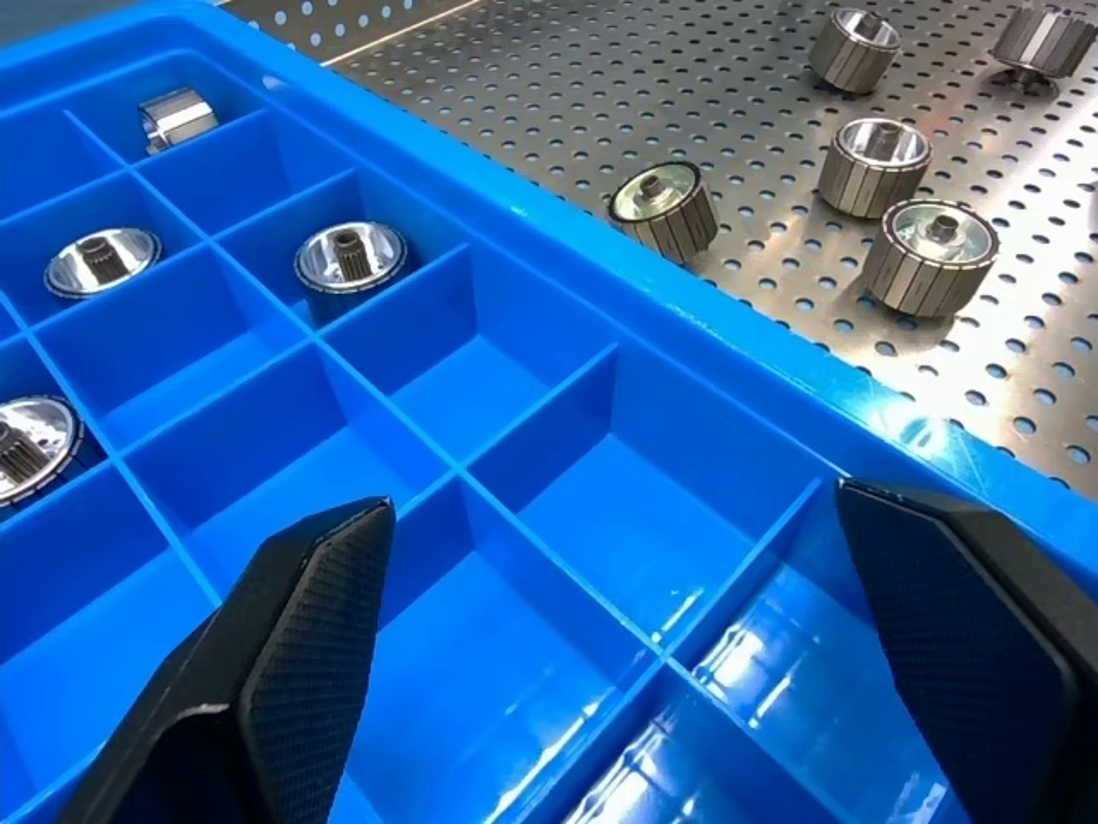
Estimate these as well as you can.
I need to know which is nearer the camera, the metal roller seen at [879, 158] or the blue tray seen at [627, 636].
the blue tray
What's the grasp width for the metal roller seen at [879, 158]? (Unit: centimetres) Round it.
4cm
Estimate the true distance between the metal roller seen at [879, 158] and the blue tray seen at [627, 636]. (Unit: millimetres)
260mm
